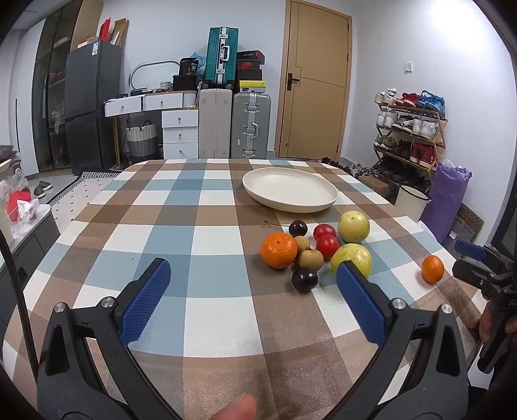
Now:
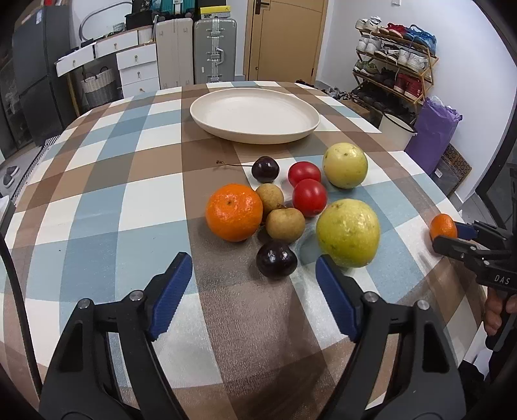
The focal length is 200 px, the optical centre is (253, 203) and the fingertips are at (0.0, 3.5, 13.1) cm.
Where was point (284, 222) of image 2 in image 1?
[310, 256]
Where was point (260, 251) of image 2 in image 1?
[294, 274]
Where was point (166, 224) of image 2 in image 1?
[229, 255]
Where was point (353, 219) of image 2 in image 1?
[352, 252]
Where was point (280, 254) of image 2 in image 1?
[308, 274]
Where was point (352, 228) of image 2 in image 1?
[351, 257]
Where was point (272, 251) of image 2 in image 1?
[302, 273]
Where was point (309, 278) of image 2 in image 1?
[325, 294]
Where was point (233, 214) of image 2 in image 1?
[280, 248]
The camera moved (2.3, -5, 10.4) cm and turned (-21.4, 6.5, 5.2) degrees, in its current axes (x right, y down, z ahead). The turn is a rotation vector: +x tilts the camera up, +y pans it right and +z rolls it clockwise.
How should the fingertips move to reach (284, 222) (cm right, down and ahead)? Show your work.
Same point in image 1: (310, 256)
Lens distortion: too large to triangulate
Estimated depth ~ 17.5 cm
Right of the camera ~ 2.8 cm
Down from the camera ~ 1.8 cm
Offset = (right, down, depth) - fingertips = (2.8, 1.8, 17.5) - (0.0, 3.5, 13.1) = (2.8, -1.7, 4.4) cm
Is that point where the fingertips would close? no
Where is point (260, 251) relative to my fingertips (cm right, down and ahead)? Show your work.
Same point in image 1: (294, 274)
Lens distortion: too large to triangulate
Estimated depth ~ 16.3 cm
Right of the camera = (x - centre x) * depth / focal length = (260 - 253) * 16.3 / 200 = 0.6 cm
Down from the camera = (y - centre y) * depth / focal length = (251 - 203) * 16.3 / 200 = 3.9 cm
Offset = (right, down, depth) - fingertips = (0.6, 3.9, 16.3) - (0.0, 3.5, 13.1) = (0.6, 0.4, 3.2) cm
Is that point where the fingertips would close? no
